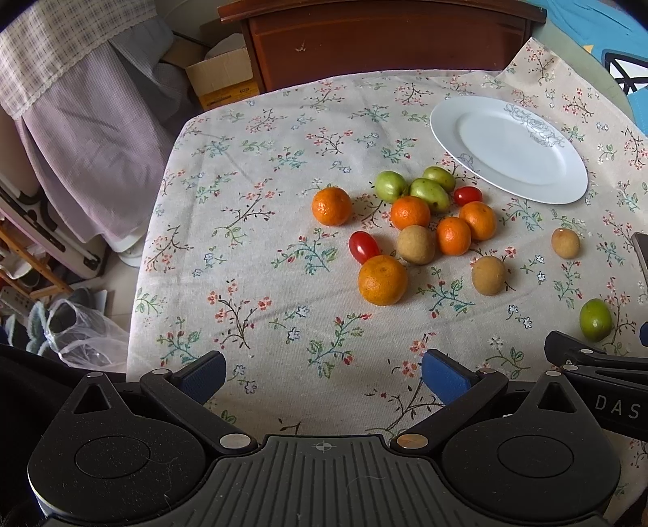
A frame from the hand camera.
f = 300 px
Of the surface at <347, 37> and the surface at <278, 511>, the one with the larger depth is the surface at <347, 37>.
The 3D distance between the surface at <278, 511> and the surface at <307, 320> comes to 174 mm.
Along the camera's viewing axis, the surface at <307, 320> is 214 mm out.
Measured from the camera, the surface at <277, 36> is 314 mm away.
